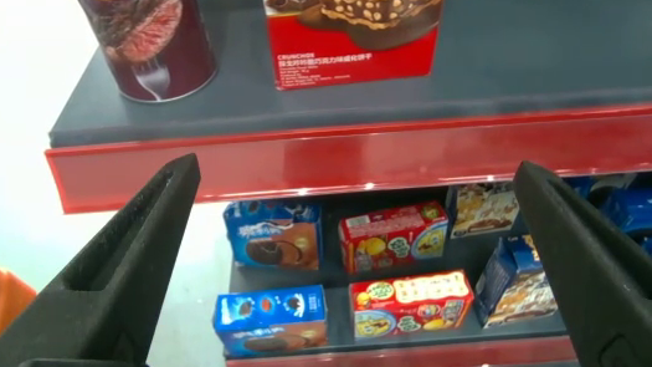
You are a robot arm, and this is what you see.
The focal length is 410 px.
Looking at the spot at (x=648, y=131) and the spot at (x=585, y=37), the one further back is the spot at (x=585, y=37).
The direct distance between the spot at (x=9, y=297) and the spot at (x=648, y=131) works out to 18.7 inches.
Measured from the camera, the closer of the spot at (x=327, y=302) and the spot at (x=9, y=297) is the spot at (x=9, y=297).
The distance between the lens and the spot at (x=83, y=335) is 2.7 inches.
